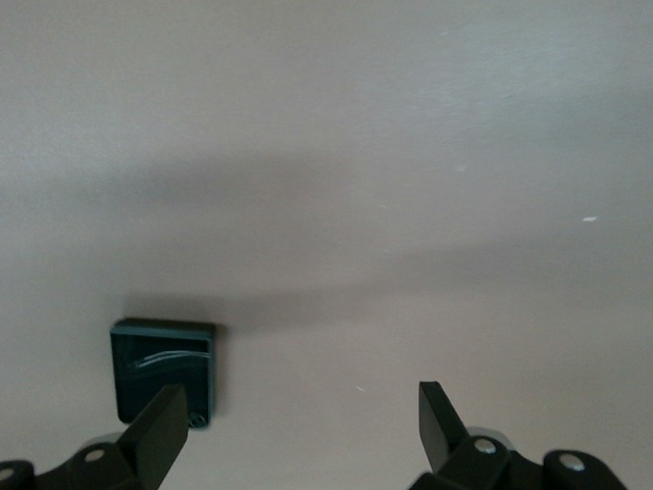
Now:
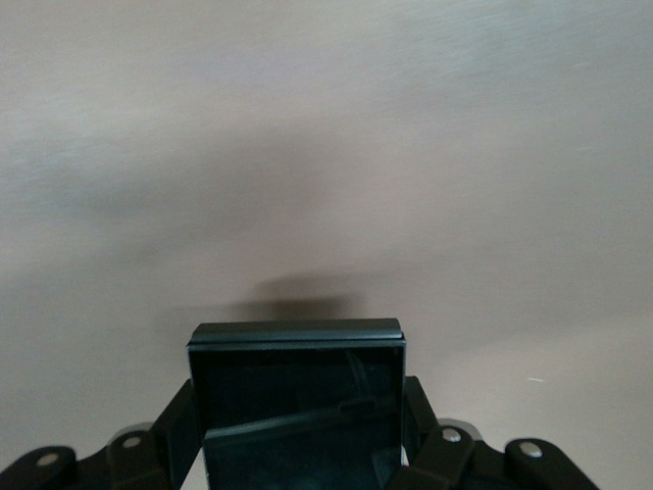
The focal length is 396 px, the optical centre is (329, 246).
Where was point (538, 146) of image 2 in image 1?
[352, 244]
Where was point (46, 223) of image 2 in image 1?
[73, 247]
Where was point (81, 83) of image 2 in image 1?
[105, 179]
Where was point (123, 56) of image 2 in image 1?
[129, 169]
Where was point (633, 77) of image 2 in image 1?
[406, 215]
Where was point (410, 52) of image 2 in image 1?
[281, 187]
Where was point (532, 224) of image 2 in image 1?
[349, 287]
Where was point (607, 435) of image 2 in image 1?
[403, 430]
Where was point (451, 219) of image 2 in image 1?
[301, 278]
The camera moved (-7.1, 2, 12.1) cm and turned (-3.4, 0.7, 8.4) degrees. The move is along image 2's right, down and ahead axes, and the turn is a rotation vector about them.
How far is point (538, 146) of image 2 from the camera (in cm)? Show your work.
Same point in image 1: (352, 244)
Lens distortion: small
Corrected for the turn = (352, 244) rotated by (3.4, -0.7, -8.4) degrees = (345, 218)
Shift in x = 345 - 538 = -193 px
Pixels from centre = 345 - 329 = 16 px
Depth = (focal length * move right - pixels from centre * move ahead) / shift = (396 * (-7.1) - 16 * 12.1) / (-193) = (-2811.6 - 193.6) / (-193) = -3005.2 / (-193) = 15.6 cm
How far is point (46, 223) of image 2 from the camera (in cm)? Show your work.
Same point in image 1: (73, 247)
Lens distortion: small
Corrected for the turn = (73, 247) rotated by (3.4, -0.7, -8.4) degrees = (68, 262)
Shift in y = 262 - 223 = 39 px
Pixels from centre = 262 - 246 = 16 px
Depth = (focal length * move down - pixels from centre * move ahead) / shift = (396 * 2 - 16 * 12.1) / 39 = (792 - 193.6) / 39 = 598.4 / 39 = 15.3 cm
